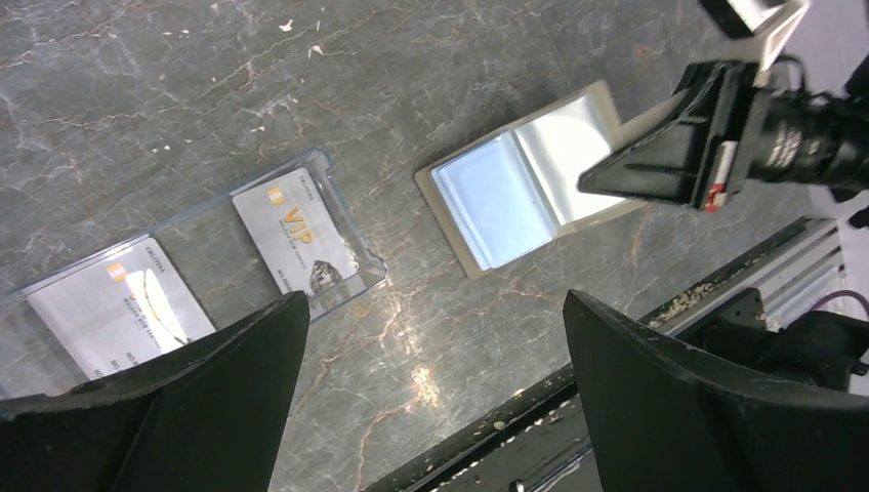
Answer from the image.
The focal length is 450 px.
How far must you still advance to be level with the whitish credit card at (282, 207) in m? Just the number.
=> 0.138
left/right distance from the fingertips to the whitish credit card at (282, 207)
Use m. Just the number. Count right as positive.
=> -0.108
